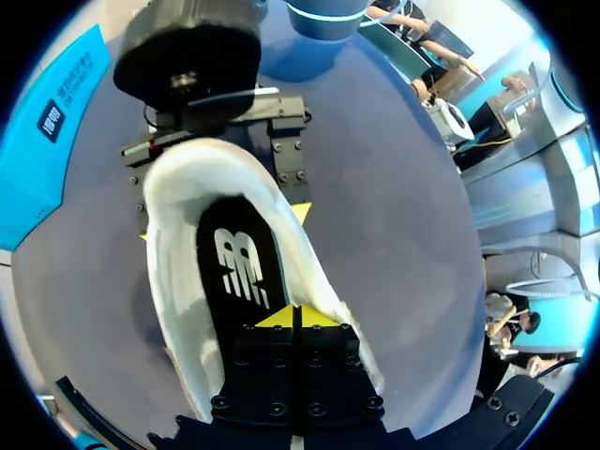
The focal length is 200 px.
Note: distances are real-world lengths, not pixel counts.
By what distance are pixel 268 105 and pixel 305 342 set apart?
0.128m

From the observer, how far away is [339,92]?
0.235 metres

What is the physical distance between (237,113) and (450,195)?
32.9 cm

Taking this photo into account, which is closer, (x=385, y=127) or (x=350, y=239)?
(x=350, y=239)

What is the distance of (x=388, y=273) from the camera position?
19.7 cm

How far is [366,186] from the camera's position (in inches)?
8.28

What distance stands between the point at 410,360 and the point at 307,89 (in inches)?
15.22

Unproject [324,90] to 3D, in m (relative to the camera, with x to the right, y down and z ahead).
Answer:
(0.037, -0.196, 0.229)

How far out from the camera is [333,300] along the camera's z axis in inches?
3.86

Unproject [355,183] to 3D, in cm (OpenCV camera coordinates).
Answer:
(6.3, -5.0, 20.8)

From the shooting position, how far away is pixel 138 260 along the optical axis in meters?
0.139

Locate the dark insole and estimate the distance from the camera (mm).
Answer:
(239,272), 126 mm

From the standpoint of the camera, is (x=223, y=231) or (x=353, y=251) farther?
(x=353, y=251)

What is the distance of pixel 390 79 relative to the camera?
287mm

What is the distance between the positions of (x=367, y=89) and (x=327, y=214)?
0.791 ft

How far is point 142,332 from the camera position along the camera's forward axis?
0.413 feet

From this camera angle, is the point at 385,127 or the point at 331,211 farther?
the point at 385,127

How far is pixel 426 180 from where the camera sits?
243 mm
